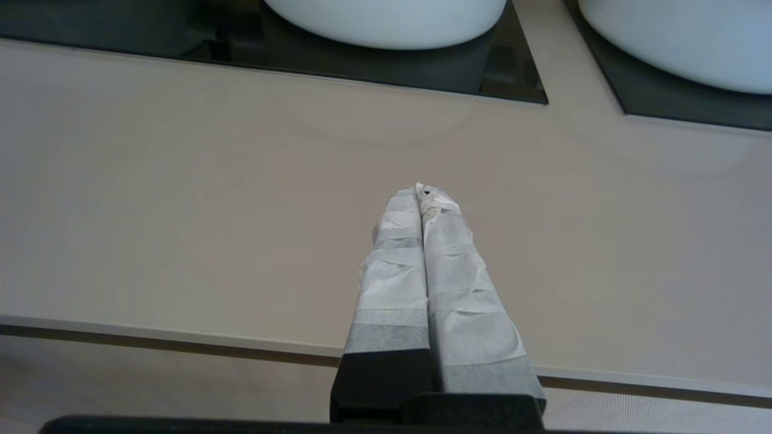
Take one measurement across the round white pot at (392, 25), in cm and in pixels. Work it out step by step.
Actual span: about 23.4 cm
Edge pixels: (296, 25), (493, 25)
Span in pixels = 493 - 296 = 197 px
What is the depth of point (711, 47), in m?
0.41
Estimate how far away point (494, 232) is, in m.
0.30
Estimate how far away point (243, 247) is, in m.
0.28
